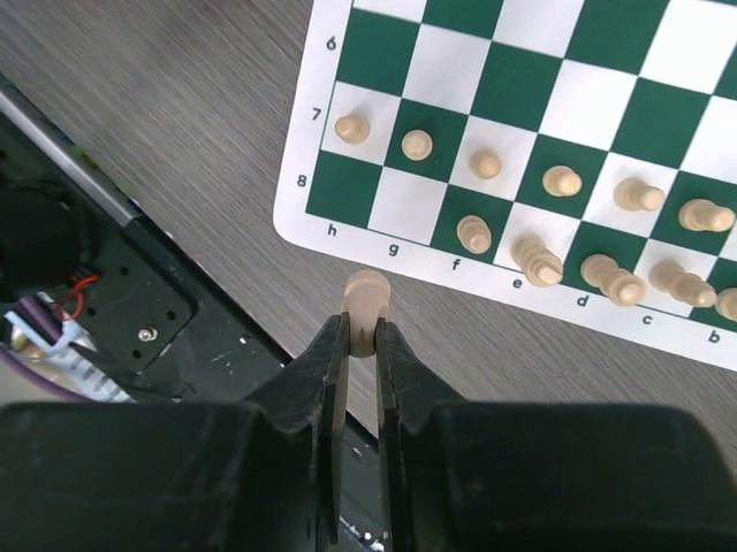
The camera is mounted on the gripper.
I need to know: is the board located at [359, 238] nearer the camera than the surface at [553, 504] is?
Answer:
Nope
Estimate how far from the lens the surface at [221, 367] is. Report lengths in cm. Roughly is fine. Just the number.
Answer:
30
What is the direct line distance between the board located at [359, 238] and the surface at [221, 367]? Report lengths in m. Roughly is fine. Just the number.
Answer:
0.13
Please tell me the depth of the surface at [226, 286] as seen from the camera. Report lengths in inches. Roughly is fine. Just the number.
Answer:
11
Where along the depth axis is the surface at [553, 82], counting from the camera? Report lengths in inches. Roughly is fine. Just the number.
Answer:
9
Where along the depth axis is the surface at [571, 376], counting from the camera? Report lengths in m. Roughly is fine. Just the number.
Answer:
0.27
